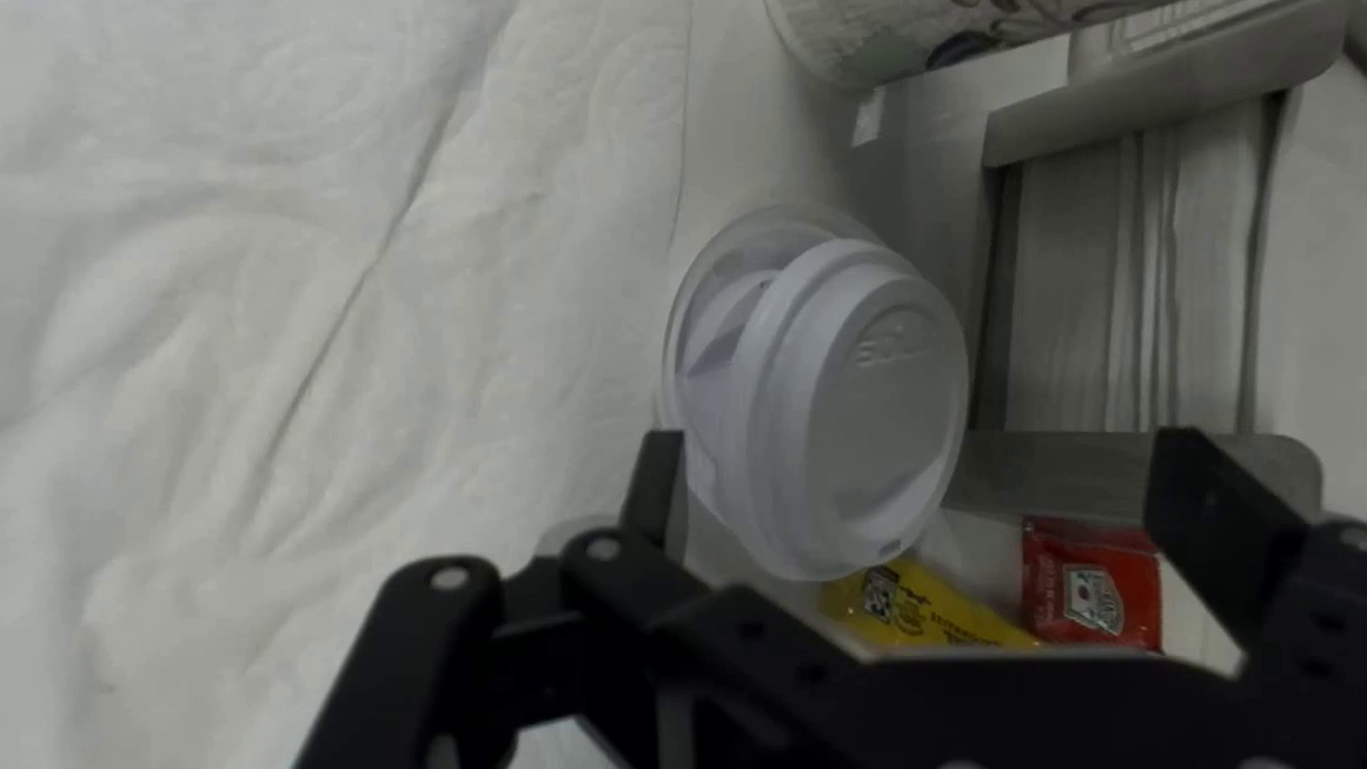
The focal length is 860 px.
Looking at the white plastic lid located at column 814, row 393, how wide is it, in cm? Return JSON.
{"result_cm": 7.4}
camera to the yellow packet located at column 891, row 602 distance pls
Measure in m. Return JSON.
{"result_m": 0.247}
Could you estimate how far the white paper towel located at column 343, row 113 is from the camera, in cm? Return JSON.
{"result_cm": 17.3}
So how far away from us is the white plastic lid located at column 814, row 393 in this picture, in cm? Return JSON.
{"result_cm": 17.8}
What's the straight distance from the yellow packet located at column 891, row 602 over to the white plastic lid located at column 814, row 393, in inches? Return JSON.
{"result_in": 3.8}
